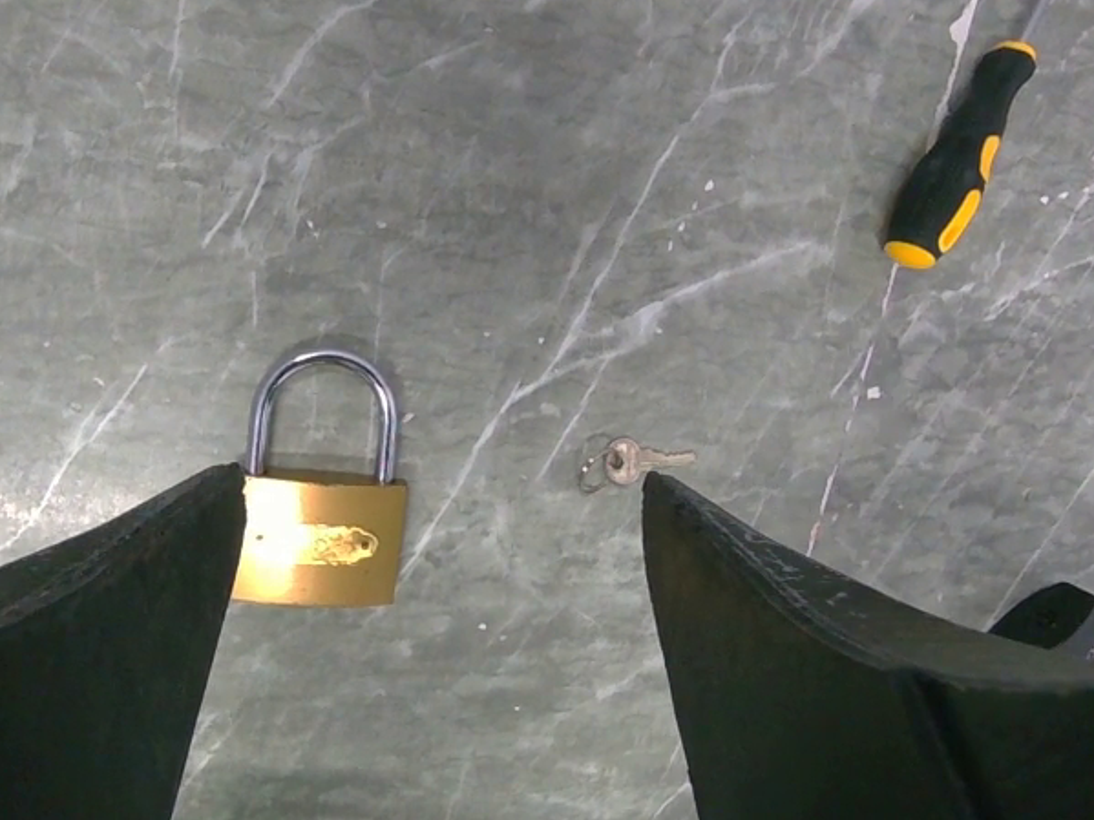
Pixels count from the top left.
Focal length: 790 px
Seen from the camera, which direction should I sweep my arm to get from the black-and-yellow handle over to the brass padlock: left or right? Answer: left
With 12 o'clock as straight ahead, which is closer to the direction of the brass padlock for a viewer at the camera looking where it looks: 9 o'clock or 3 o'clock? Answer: 9 o'clock
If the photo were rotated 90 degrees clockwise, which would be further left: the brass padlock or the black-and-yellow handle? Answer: the brass padlock
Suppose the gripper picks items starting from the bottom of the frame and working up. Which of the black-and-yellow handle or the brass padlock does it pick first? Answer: the brass padlock
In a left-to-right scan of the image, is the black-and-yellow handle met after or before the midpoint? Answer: after
